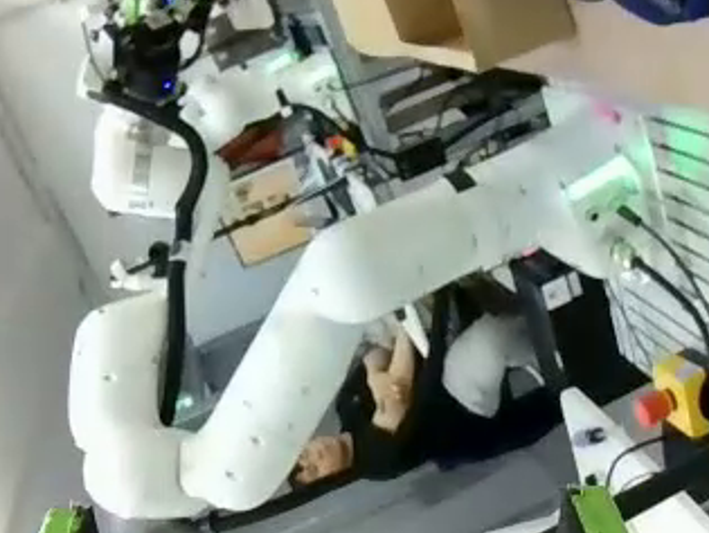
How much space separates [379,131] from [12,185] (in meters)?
3.003

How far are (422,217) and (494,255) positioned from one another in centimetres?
9.4

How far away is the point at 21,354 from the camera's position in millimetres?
3685

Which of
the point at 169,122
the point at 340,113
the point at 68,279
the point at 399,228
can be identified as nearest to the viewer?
the point at 399,228

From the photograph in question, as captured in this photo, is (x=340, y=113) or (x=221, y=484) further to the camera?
(x=340, y=113)

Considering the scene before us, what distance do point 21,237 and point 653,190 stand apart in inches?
163.05

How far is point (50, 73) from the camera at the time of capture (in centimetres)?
492.3

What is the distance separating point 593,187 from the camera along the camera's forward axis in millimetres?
870

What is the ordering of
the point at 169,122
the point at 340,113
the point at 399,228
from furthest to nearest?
the point at 340,113
the point at 169,122
the point at 399,228

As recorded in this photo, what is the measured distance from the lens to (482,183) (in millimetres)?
884

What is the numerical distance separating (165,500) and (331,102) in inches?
66.31

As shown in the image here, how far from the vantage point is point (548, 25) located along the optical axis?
22.99 inches

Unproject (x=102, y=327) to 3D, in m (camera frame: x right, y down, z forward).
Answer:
(-0.312, 0.074, 0.987)

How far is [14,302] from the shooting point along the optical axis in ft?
12.693

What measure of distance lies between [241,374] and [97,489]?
220mm

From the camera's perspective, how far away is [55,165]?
5.086 metres

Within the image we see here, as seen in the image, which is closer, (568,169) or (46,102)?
(568,169)

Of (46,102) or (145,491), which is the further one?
(46,102)

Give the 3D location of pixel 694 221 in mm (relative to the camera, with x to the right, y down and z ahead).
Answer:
(355, -50, 810)

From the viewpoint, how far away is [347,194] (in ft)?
9.384

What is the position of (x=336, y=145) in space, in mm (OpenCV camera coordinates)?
(-54, -387, 2606)

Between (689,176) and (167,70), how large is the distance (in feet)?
2.065

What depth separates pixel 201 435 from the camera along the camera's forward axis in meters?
0.911
